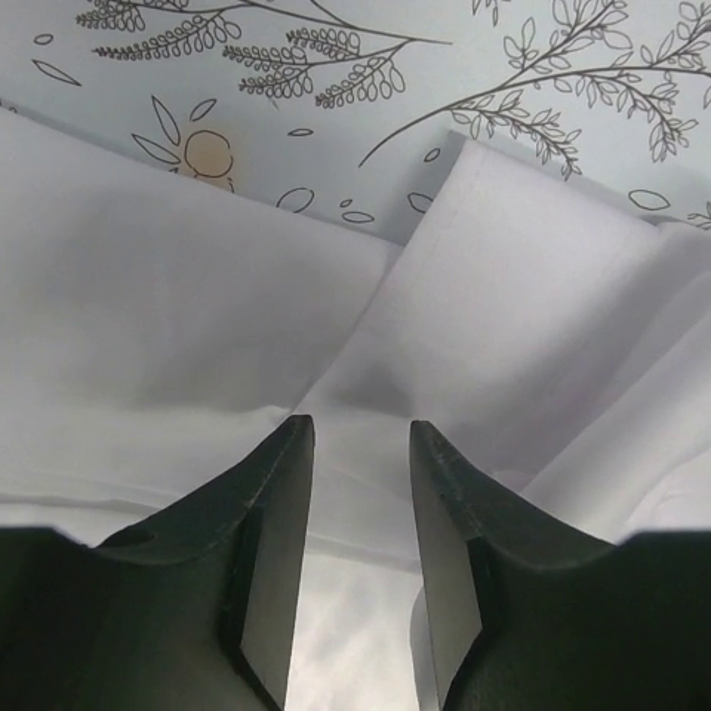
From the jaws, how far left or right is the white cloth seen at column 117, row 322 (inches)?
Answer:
left by 2.3 inches
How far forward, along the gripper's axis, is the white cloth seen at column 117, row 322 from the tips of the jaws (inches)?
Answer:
~0.6 inches
